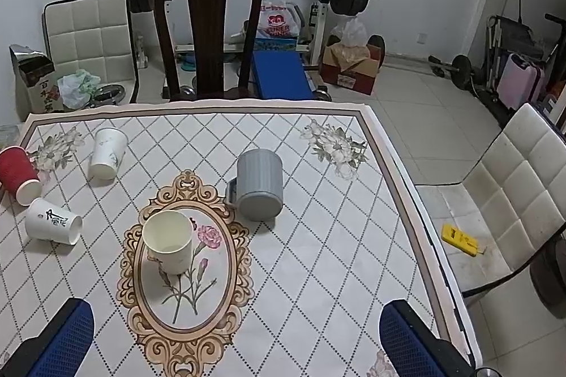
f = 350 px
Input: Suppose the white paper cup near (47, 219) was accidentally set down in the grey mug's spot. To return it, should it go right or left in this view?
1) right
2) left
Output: 2
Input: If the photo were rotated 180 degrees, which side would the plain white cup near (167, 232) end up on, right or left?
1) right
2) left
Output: 1
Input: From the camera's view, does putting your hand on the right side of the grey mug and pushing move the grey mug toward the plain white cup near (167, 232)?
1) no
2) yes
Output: 2
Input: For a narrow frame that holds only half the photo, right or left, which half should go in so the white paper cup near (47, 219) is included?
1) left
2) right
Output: 1
